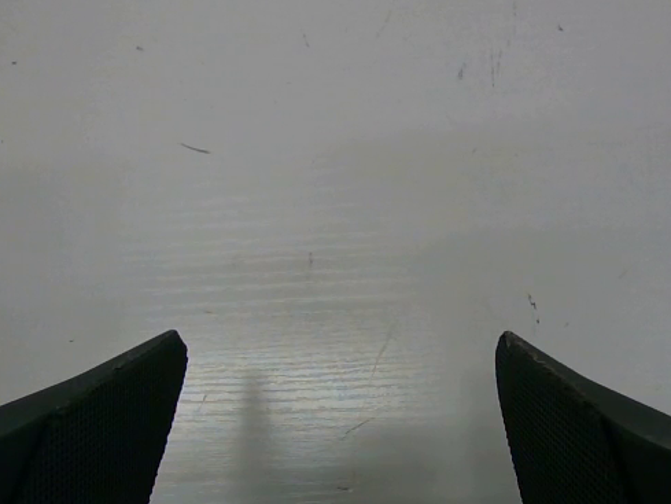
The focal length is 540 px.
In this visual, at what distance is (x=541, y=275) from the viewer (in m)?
0.19

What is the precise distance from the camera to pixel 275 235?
20.3 centimetres

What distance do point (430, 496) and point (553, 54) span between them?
180mm

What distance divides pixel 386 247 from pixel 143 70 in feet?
0.41

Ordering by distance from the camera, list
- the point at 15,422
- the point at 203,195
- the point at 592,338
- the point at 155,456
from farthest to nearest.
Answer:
the point at 203,195 > the point at 592,338 > the point at 155,456 > the point at 15,422

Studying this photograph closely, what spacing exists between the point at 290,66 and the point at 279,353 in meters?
0.12

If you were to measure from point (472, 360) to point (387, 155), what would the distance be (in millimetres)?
84

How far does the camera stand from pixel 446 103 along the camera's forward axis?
217mm

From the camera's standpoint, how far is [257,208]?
0.680ft

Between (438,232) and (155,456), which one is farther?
(438,232)

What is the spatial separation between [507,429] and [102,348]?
14.1cm

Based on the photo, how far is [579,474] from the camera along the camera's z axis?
87 millimetres

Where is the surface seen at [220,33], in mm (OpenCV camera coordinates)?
(-48, -91, 232)

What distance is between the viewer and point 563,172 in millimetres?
206

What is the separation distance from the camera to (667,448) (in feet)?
0.22

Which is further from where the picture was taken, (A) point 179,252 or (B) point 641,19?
(B) point 641,19

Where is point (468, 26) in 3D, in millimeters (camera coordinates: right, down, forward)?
(56, -94, 228)

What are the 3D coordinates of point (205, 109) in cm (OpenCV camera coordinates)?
(-5.2, -5.7, 22.1)

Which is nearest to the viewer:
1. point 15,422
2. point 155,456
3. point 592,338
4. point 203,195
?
point 15,422

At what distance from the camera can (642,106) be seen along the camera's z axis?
8.38 inches

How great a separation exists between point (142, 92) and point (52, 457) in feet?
0.57

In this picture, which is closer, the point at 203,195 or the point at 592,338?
the point at 592,338

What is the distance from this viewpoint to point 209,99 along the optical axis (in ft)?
0.73
